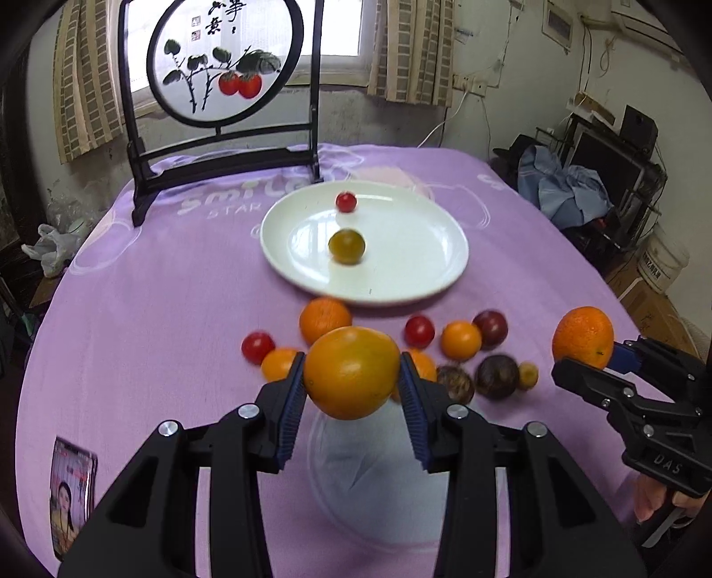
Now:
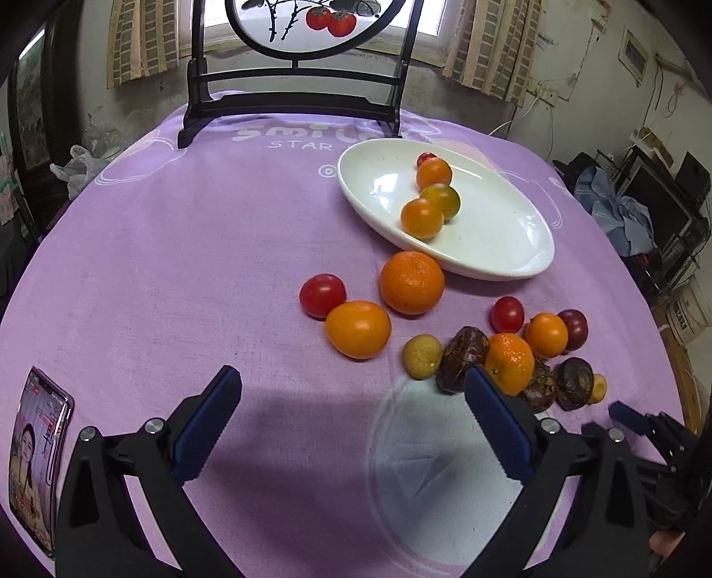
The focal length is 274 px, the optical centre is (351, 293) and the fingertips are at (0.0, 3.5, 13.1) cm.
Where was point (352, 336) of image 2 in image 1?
[281, 375]
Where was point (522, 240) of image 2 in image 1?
[436, 255]
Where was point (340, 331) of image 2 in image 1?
[272, 373]
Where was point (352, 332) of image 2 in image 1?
[280, 372]
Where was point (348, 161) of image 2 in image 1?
[270, 221]
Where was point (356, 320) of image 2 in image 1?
[282, 362]
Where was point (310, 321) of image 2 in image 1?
[253, 366]
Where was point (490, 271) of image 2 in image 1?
[399, 297]
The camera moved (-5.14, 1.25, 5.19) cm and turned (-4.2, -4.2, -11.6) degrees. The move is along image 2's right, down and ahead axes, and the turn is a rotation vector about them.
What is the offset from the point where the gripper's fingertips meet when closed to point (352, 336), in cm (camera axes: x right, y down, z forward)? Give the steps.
Match in image 1: (281, 375)
Lens distortion: too large to triangulate
Depth: about 15.4 cm
Right of the camera = (x - centre x) * depth / focal length = (352 - 351) * 15.4 / 274 = 0.1 cm
Down from the camera = (y - centre y) * depth / focal length = (336 - 293) * 15.4 / 274 = 2.4 cm
From the fingertips = (right, down, depth) - fingertips = (0.1, 2.4, 15.4) - (0.0, 3.5, 13.1) = (0.1, -1.1, 2.3) cm
Would closing now pinch that exact spot? no
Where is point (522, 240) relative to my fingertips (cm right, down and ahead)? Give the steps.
Match in image 1: (436, 255)
Lens distortion: too large to triangulate
Depth: about 27.1 cm
Right of the camera: about 19.9 cm
Down from the camera: about -6.1 cm
From the fingertips = (right, down, depth) - fingertips = (19.9, -6.1, 27.1) - (0.0, 3.5, 13.1) = (19.9, -9.6, 14.0) cm
Would closing now pinch that exact spot? no
